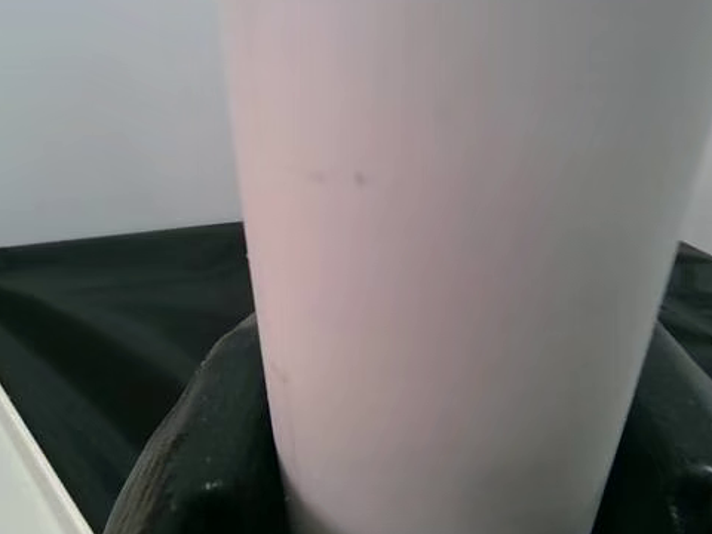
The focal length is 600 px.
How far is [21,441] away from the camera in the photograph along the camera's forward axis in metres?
0.33

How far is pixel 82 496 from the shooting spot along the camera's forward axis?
293 millimetres

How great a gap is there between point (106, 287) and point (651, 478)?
0.46m

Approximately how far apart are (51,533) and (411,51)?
0.30 metres

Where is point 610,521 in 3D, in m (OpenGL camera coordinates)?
(0.026, -0.026, -0.060)

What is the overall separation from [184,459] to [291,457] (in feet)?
0.03

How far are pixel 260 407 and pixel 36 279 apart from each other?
0.44 metres

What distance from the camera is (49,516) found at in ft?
0.92

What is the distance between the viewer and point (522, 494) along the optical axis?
5.5 centimetres

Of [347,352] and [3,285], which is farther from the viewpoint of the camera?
[3,285]

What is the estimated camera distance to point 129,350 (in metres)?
0.43

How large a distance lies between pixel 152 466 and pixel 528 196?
0.04 meters

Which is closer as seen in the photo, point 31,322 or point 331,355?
point 331,355

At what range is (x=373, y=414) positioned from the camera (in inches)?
2.07

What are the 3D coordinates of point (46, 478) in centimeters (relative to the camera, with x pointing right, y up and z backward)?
(-15.4, -10.6, -30.4)

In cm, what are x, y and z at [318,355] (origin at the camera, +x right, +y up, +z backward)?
(-0.3, -0.8, -5.3)

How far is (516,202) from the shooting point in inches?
2.00

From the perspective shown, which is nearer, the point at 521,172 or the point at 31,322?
the point at 521,172

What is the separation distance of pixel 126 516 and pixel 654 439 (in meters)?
0.05

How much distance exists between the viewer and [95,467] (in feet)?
1.03

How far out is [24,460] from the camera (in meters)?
0.31
